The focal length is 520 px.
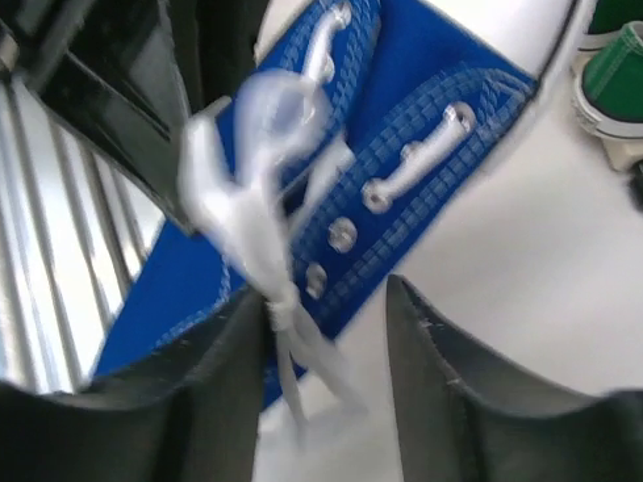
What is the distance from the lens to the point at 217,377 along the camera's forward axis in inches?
3.33

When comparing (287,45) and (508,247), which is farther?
(508,247)

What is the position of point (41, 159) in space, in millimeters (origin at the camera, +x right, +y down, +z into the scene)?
(-233, -68, 433)

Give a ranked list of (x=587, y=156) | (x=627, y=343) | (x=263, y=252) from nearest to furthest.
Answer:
1. (x=263, y=252)
2. (x=627, y=343)
3. (x=587, y=156)

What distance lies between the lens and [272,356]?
0.145m

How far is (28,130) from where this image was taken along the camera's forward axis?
1.464 ft

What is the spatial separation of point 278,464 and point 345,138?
252 millimetres

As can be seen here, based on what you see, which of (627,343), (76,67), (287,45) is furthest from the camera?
(627,343)

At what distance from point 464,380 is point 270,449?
28.2cm

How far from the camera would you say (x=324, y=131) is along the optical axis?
5.80 inches

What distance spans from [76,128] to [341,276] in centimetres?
11.8

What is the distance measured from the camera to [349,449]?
32.8 centimetres

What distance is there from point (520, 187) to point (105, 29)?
0.302 m

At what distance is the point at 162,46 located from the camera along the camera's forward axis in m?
0.184

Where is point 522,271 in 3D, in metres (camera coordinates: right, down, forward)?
(0.141, 0.021, 0.357)

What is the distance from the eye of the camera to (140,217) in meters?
0.406

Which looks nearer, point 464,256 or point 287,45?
point 287,45

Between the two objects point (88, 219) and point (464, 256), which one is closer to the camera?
point (464, 256)

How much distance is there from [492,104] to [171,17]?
111 millimetres

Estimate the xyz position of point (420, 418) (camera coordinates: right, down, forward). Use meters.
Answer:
(0.018, 0.033, 0.097)

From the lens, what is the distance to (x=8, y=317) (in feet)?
1.250

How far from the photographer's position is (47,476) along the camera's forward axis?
42mm

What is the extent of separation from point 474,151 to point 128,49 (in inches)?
5.27
